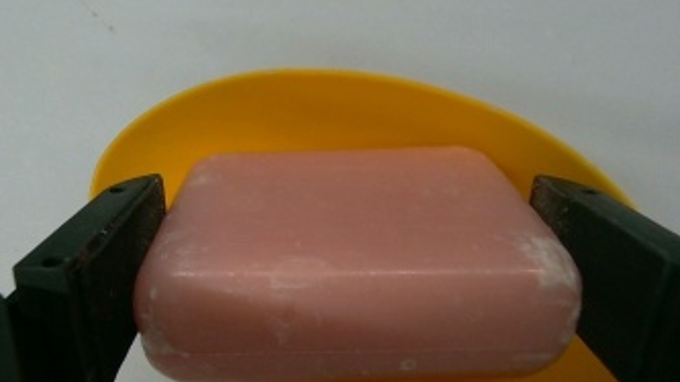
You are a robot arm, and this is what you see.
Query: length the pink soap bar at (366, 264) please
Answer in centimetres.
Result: I'd put the pink soap bar at (366, 264) at 6.8 cm.
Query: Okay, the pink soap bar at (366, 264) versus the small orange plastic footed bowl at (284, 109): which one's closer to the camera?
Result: the pink soap bar
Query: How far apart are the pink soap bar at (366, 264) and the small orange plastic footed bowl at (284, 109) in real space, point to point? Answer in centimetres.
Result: ~6.2 cm
